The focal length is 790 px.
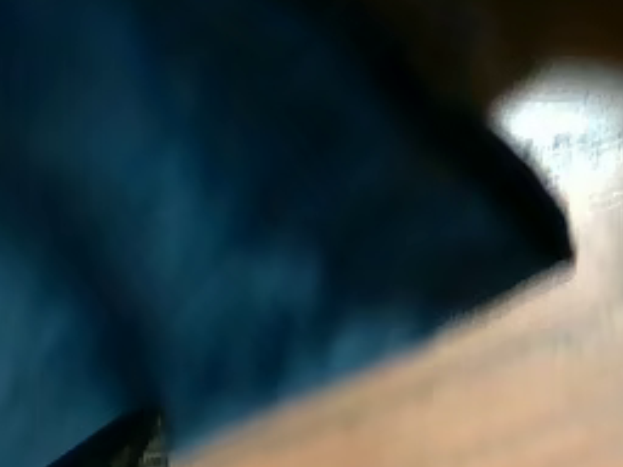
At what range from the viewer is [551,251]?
93 millimetres

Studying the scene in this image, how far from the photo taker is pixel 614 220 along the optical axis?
3.47 inches

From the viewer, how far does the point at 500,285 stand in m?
0.097

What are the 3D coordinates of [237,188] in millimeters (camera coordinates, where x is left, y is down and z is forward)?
(8, -5, 94)

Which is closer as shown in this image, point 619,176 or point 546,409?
point 619,176

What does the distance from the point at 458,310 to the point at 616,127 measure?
3.3cm

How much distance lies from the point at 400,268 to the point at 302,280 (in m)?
0.013

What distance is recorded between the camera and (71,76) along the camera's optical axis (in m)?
0.087

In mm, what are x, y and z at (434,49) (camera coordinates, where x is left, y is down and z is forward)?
(-12, -18, 77)

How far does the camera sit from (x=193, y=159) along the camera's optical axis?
92 millimetres

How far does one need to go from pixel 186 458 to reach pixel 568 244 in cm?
7.5

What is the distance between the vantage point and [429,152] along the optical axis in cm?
8.6

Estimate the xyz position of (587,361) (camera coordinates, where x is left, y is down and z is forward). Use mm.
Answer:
(-38, 18, 106)

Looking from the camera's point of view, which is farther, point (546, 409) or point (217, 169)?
point (546, 409)

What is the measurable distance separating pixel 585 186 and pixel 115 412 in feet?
0.261

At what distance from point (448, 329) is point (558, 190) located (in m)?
0.027

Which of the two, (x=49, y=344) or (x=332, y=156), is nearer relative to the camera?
(x=332, y=156)

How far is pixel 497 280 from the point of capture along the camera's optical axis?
0.097m

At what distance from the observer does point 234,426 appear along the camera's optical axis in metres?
0.124

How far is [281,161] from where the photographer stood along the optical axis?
0.091 m
